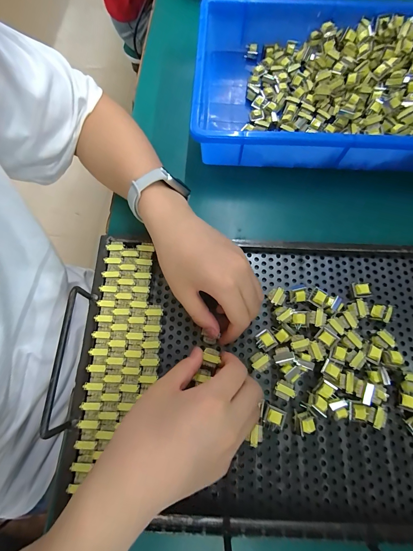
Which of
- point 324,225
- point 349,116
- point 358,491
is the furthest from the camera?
point 324,225

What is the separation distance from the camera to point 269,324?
0.29 metres

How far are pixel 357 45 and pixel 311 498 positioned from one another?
0.54 m

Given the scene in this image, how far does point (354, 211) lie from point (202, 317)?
11.57 inches

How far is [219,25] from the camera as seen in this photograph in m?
0.38

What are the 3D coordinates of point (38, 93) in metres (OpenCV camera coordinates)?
(-0.158, -0.171, 0.246)

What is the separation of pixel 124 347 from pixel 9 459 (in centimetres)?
23.8

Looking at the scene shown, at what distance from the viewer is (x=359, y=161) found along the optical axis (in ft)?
1.07

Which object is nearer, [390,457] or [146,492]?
[146,492]

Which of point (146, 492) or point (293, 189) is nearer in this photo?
point (146, 492)

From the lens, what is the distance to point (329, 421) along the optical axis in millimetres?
259

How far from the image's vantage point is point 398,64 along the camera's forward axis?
0.34m

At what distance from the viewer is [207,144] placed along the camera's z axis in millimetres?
303

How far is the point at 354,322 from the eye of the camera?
0.897 ft

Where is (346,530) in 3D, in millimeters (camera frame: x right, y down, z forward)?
(118, 216, 222)

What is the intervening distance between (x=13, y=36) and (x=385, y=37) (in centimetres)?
45.1

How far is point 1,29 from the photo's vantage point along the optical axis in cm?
23.9

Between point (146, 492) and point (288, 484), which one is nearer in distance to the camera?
point (146, 492)

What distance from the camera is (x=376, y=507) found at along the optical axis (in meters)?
0.24

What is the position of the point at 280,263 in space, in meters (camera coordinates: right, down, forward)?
(0.088, -0.014, 0.311)

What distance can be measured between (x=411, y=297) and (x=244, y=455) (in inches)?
9.82

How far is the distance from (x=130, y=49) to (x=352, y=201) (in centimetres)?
92.4

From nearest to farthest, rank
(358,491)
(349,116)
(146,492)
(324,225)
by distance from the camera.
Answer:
(146,492) → (358,491) → (349,116) → (324,225)
